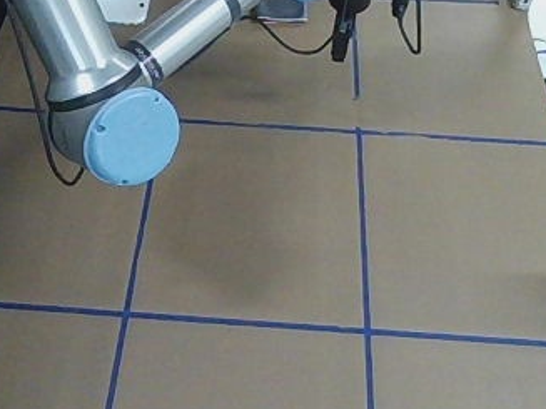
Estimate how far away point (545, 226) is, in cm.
111.5
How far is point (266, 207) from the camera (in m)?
1.14
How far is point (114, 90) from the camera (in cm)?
67.8
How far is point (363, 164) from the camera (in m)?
1.19
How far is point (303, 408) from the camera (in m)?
0.94
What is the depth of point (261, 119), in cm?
125.7
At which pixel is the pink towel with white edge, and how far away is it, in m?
(278, 5), 1.430 m
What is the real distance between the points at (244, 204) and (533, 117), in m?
0.62
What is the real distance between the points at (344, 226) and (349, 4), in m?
0.39
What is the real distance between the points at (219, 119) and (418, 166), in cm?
40.2
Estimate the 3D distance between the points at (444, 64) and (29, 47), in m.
0.91
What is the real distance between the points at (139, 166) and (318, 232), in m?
0.49
